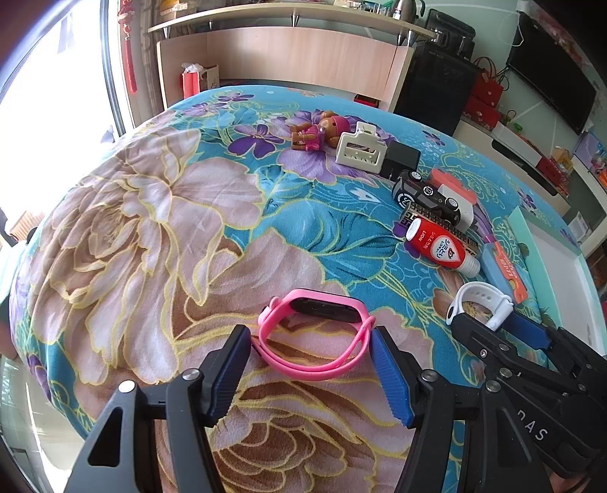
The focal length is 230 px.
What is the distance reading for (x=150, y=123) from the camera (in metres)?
0.245

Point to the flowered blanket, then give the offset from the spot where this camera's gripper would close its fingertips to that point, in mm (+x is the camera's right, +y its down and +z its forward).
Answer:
(152, 228), offset (-126, -67, 26)

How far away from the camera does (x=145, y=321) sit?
122 millimetres

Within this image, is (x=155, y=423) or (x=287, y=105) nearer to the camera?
(x=155, y=423)

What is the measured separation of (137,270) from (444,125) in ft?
4.757

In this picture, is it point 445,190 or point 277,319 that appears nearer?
point 277,319

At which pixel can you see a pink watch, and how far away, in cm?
(311, 334), 13.3 cm

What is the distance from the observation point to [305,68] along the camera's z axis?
1022 millimetres

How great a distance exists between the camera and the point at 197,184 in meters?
0.188

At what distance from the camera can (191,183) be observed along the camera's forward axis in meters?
0.187

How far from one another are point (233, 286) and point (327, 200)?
11.1 cm

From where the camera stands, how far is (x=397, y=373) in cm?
7.6

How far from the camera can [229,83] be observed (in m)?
1.079

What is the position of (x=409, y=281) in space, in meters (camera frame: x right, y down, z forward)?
(0.074, 0.010, 0.159)

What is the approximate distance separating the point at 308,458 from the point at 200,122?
0.372 metres

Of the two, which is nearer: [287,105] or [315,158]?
[315,158]

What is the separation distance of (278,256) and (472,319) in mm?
138

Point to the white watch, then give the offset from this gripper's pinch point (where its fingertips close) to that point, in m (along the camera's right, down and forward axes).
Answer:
[478,300], offset (0.143, -0.007, 0.025)

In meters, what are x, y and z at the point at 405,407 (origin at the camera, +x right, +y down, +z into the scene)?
(0.032, 0.047, 0.062)

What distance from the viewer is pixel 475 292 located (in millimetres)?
153
